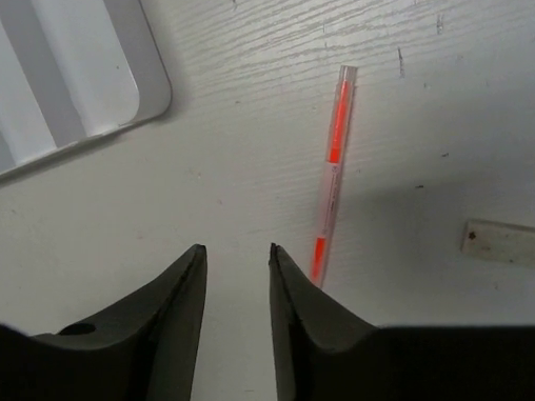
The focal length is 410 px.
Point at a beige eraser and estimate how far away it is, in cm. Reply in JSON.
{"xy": [532, 247], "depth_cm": 21.6}
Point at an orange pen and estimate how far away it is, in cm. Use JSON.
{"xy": [347, 74], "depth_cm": 22.8}
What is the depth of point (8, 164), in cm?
32.7
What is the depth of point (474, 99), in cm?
21.2
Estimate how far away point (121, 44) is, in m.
0.229
